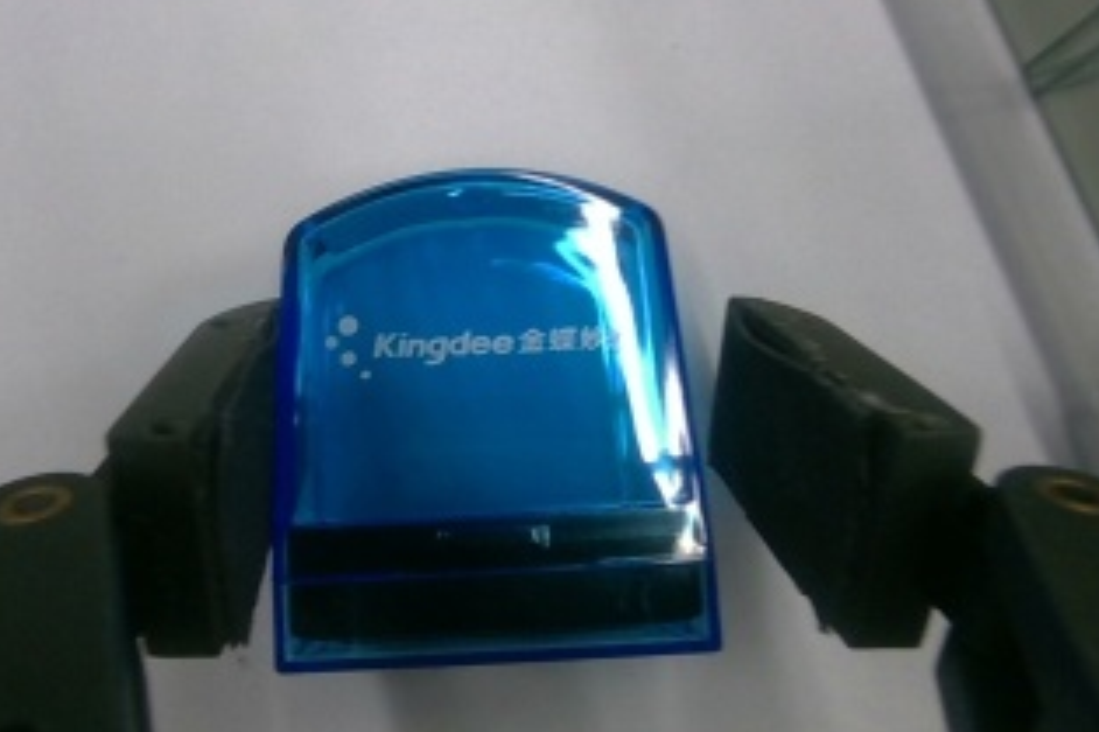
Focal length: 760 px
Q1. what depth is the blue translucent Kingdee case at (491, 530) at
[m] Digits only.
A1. 0.09

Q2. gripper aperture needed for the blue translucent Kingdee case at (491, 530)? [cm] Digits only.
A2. 4

